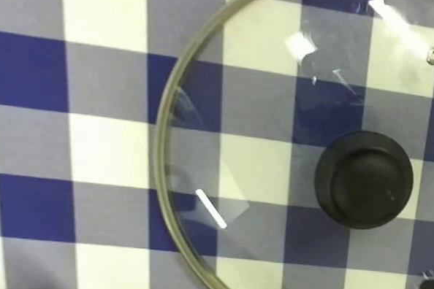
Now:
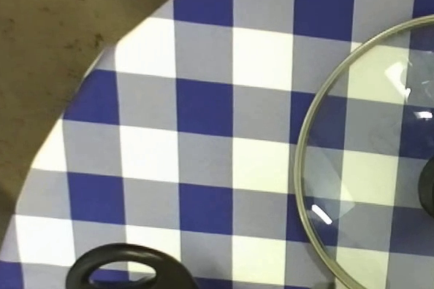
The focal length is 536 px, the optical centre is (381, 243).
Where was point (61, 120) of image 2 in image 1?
out of view
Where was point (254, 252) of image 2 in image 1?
[107, 265]
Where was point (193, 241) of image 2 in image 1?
[22, 252]
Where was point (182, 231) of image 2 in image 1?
[4, 238]
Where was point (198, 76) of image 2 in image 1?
[15, 28]
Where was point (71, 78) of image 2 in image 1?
out of view
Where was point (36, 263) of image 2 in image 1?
out of view
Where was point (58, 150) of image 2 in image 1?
out of view
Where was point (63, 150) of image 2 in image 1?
out of view
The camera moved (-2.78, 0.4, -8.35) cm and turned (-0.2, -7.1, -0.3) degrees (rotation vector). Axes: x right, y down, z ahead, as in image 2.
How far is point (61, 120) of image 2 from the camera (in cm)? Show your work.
In image 1: out of view, so can't triangulate
Estimated depth ≈ 42.1 cm
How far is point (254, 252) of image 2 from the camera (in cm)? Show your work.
In image 1: (107, 265)
Lens distortion: small
Without the rotation = (107, 265) rotated by (0.2, 7.1, 0.3) degrees = (186, 261)
Parallax in x = 186 - 254 = -68 px
Pixels from centre = 186 - 381 = -195 px
Depth = (focal length × move right - pixels from centre × move ahead) / parallax = (536 × (-2.78) - (-195) × (-8.35)) / (-68) = (-1490.08 - 1628.25) / (-68) = -3118.33 / (-68) = 45.9 cm
